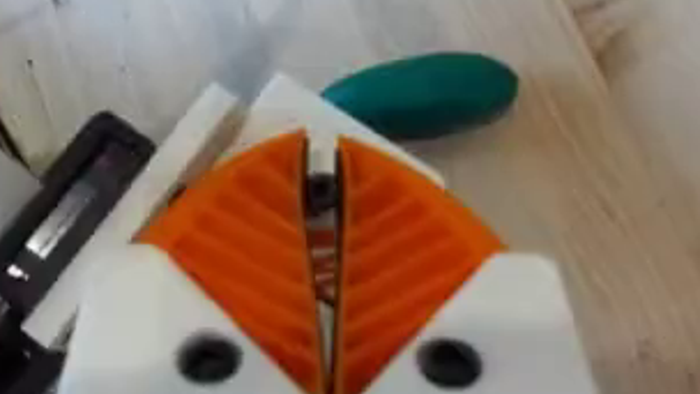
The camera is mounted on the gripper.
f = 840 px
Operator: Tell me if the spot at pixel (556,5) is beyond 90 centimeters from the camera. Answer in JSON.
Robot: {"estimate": false}
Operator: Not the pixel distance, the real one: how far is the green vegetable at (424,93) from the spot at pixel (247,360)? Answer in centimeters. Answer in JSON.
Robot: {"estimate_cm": 25.0}
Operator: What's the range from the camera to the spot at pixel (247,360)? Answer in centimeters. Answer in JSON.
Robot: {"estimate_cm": 11.7}
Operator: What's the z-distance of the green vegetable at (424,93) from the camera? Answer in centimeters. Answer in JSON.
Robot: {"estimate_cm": 35.4}
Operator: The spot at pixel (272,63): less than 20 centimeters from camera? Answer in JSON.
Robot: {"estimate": false}
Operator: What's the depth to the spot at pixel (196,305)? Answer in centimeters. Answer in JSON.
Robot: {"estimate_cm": 12.7}
